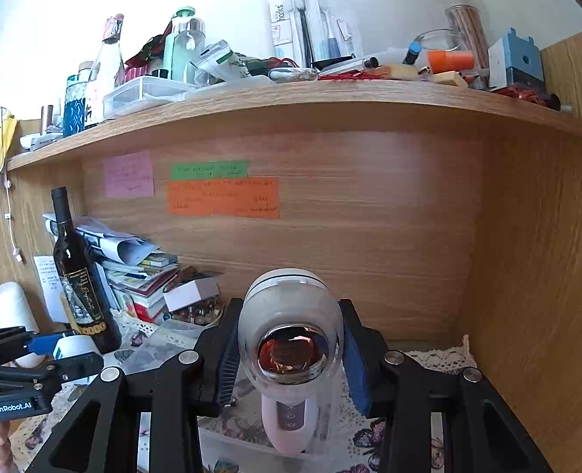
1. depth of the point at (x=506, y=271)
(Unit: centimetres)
Around 24.9 centimetres.
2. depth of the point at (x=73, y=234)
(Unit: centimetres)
Around 31.8 centimetres.
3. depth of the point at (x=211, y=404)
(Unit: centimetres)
Around 6.3 centimetres.
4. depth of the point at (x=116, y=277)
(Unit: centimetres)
Around 37.1 centimetres.
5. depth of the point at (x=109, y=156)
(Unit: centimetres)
Around 44.2 centimetres.
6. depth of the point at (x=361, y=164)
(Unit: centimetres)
Around 36.1 centimetres.
